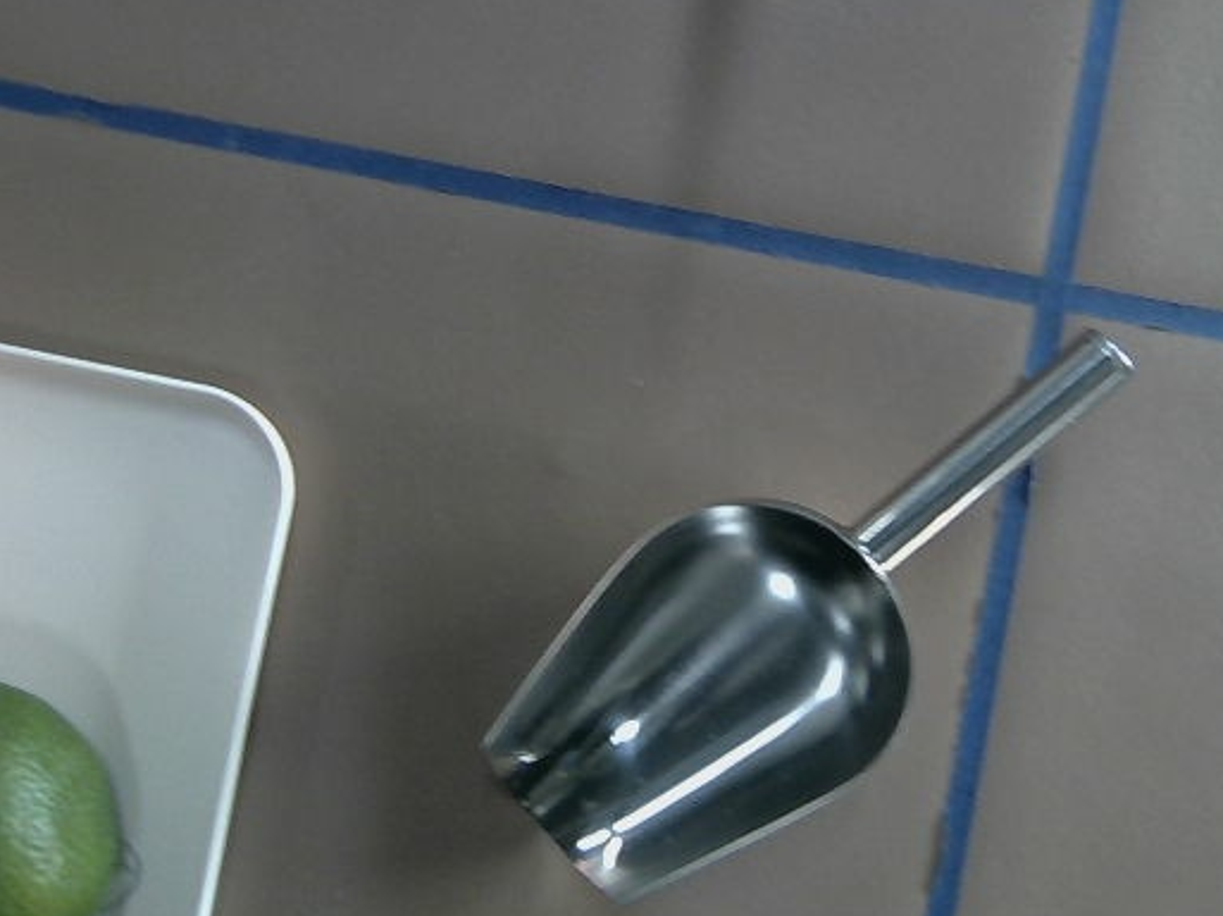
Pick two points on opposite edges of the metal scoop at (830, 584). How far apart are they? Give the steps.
Real size ≈ 23.7 cm
Endpoints: (548, 834), (1107, 339)
Size in pixels = √((1107 - 548)² + (834 - 339)²) = 747 px
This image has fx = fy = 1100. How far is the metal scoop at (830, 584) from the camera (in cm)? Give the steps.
Depth = focal length × real size / size in pixels = 1100 × 23.7 / 747 = 34.9 cm
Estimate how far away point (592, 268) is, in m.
0.38
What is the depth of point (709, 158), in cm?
38.1
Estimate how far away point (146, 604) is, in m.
0.38
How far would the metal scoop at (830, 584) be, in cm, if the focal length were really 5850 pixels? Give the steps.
Depth = focal length × real size / size in pixels = 5850 × 23.7 / 747 = 185.6 cm
